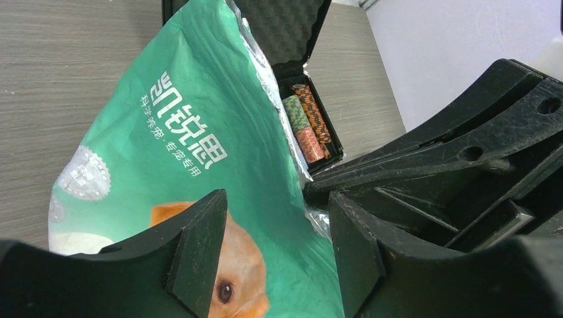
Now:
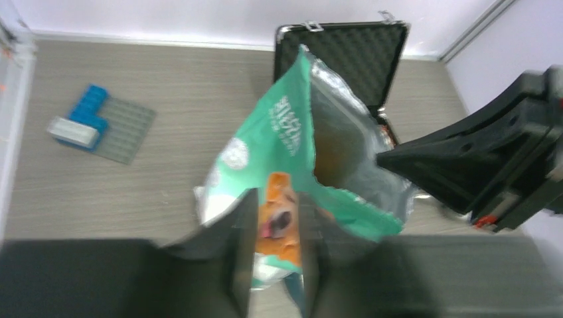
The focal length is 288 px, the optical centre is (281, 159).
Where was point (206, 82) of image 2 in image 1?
[52, 14]
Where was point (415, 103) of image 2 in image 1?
[337, 56]
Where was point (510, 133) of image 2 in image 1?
moved
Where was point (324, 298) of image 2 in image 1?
on the gripper
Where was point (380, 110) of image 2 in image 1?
[304, 67]
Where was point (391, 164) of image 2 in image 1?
moved
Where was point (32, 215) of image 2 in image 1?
out of view
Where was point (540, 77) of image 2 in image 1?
moved
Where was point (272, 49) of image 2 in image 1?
out of view
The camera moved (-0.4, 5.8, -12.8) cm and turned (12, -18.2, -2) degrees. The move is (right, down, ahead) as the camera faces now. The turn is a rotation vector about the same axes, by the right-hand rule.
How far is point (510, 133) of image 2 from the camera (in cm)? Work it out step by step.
In image 1: it moved, so can't triangulate
Depth ≈ 15.7 cm
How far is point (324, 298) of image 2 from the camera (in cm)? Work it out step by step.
In image 1: it moves with the camera, so can't triangulate
Depth ≈ 6.2 cm
